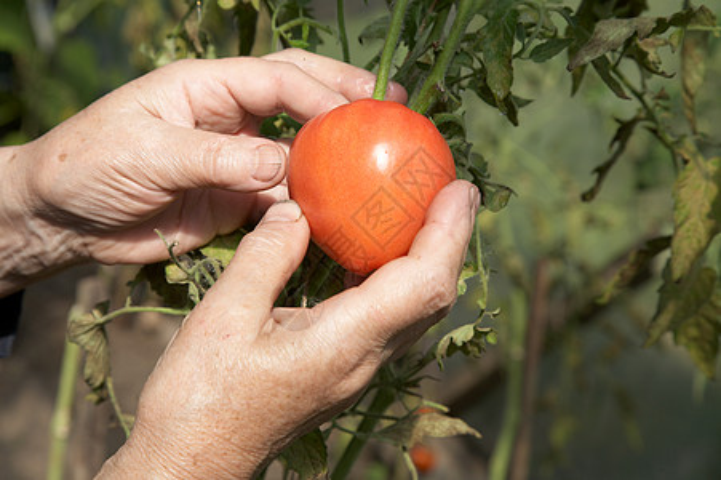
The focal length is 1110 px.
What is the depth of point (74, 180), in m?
0.538
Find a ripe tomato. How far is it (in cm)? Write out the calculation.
Position in the image: (368, 180)
Edge pixels: (336, 260), (397, 103)
Apparent span = √((397 - 336)² + (260 - 103)²) = 168 px
Actual span ≈ 6.8 cm
Depth = focal length × actual span / apparent span = 1110 × 6.8 / 168 = 44.9 cm
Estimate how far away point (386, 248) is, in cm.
46.3
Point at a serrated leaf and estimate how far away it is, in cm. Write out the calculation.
Position in the image: (426, 429)
Edge pixels: (378, 432), (475, 429)
Apparent span = √((475 - 378)² + (432 - 429)²) = 97 px
Actual span ≈ 4.5 cm
Depth = focal length × actual span / apparent span = 1110 × 4.5 / 97 = 51.5 cm
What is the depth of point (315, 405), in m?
0.459
